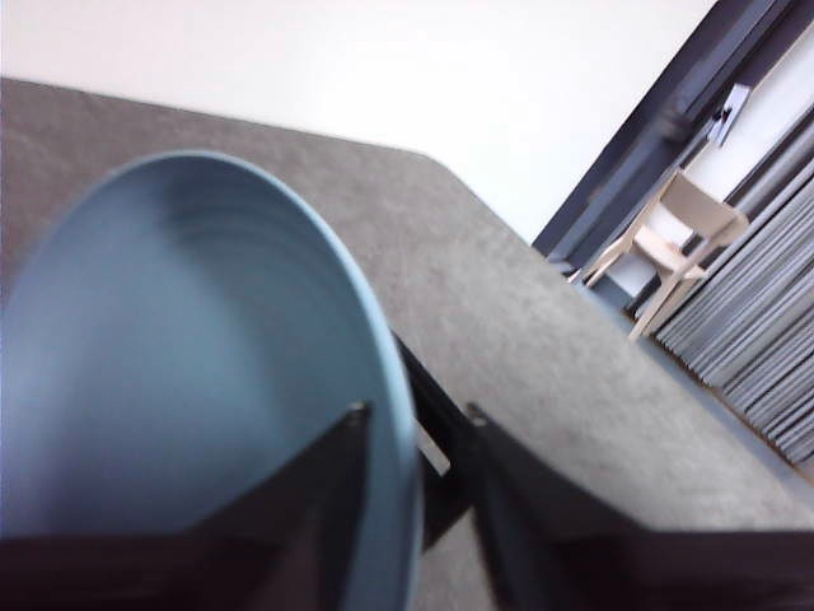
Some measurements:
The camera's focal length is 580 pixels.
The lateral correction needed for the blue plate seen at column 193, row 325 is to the left.
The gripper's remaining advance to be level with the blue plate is 6cm.
